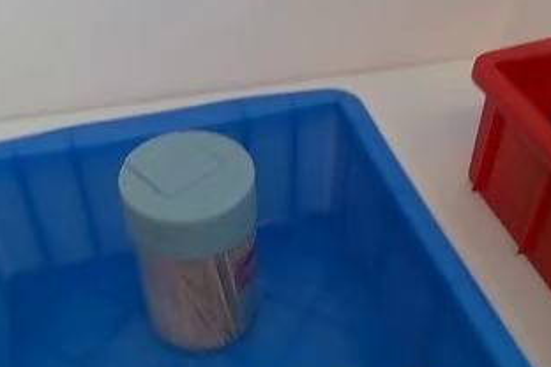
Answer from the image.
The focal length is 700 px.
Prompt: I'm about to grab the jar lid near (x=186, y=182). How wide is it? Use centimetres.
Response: about 4.5 cm

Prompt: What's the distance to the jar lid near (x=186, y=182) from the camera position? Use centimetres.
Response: about 24.1 cm

